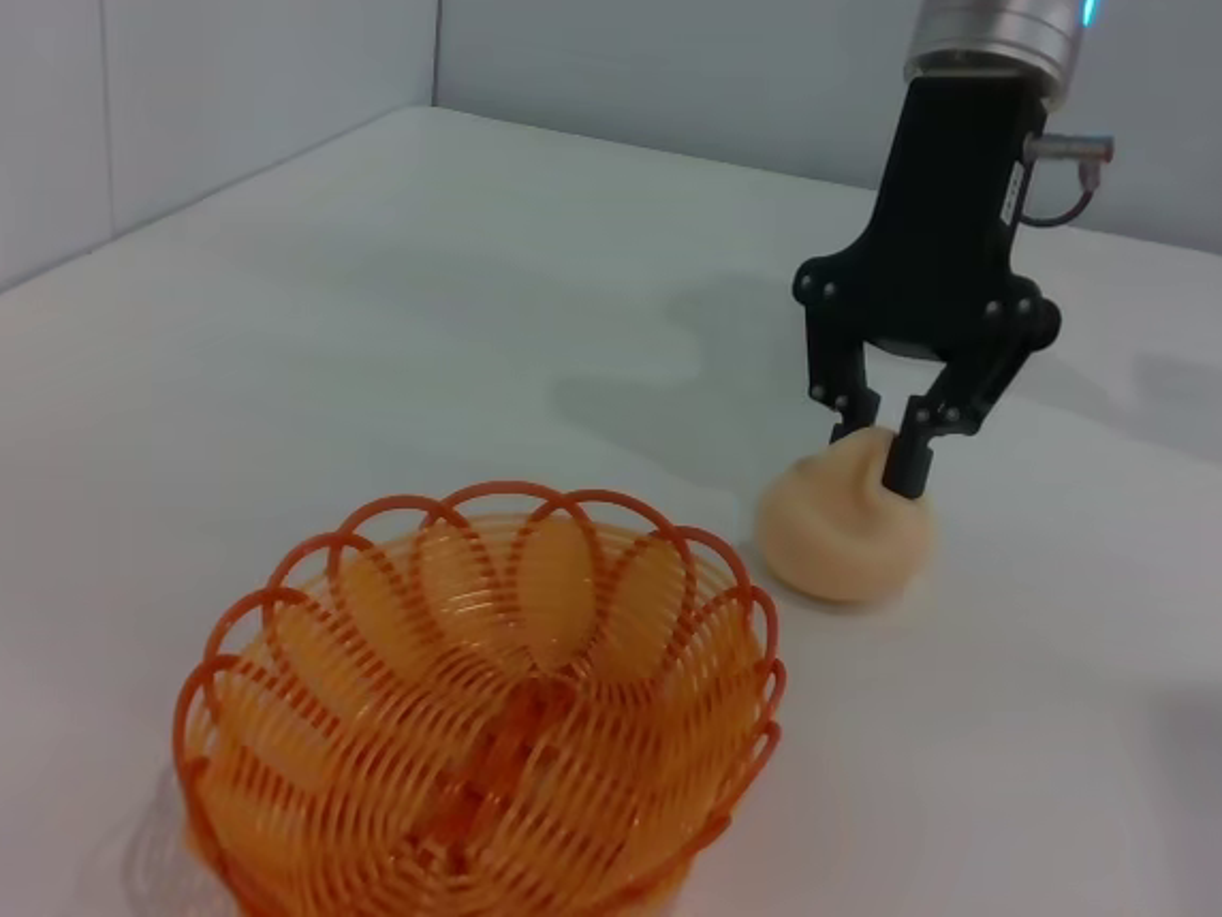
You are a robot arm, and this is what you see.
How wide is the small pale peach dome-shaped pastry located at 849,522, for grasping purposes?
approximately 2 inches
